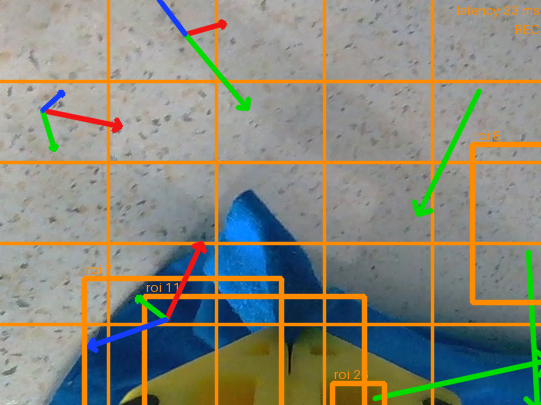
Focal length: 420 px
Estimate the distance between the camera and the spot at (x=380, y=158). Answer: 8.4 inches
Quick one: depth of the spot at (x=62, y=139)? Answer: 6.0 inches
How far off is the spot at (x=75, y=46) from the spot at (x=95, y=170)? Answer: 1.7 inches
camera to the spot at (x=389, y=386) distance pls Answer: 2.7 inches
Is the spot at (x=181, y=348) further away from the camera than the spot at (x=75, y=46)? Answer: Yes
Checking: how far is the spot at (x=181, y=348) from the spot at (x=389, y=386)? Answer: 5.0 inches
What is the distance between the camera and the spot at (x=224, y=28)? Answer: 6.7 inches
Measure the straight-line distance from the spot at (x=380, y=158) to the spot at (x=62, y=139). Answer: 5.6 inches
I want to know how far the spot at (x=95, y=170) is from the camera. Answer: 6.2 inches
